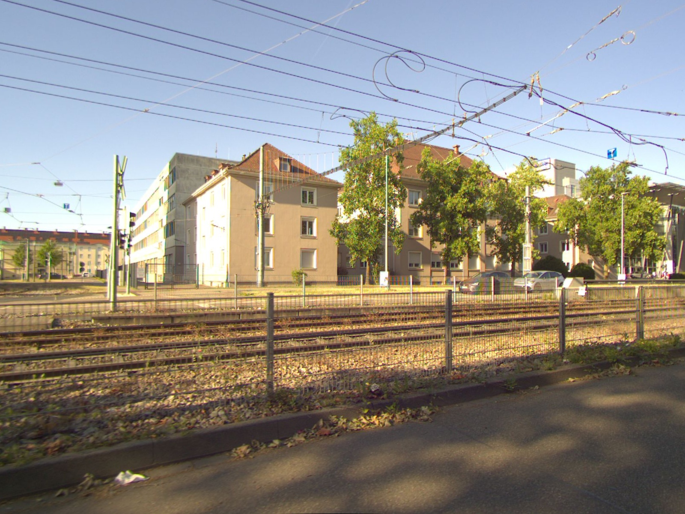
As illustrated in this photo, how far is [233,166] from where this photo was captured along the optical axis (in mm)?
37147

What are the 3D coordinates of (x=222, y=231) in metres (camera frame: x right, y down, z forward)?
(-10.98, -2.20, 38.47)

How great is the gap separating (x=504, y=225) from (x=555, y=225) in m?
18.8

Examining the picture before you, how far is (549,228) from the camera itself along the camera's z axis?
229 ft

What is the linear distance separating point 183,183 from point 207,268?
23506mm

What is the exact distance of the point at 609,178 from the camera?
6016cm

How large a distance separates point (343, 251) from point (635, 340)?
40.4 metres

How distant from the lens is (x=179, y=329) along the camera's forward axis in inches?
373

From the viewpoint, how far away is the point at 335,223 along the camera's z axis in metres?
38.8

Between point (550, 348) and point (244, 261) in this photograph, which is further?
point (244, 261)

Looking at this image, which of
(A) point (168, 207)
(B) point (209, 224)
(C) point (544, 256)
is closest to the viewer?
(B) point (209, 224)

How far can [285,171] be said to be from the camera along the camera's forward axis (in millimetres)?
40087

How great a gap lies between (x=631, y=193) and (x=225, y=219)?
176ft

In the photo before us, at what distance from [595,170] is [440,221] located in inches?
1227

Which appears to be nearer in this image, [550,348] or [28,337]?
[550,348]

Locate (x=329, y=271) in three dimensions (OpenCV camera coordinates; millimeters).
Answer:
(-1337, 1376, 42665)

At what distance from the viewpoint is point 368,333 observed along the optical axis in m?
8.39

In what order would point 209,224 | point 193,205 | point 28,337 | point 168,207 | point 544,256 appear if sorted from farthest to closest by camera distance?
point 168,207 > point 544,256 > point 193,205 > point 209,224 > point 28,337

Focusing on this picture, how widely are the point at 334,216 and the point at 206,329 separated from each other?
30.4m

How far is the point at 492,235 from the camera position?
169ft

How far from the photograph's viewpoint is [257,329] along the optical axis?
9.35 m

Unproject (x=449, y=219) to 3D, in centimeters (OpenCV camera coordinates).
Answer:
(1096, -374, 4344)

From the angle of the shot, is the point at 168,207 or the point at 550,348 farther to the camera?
the point at 168,207
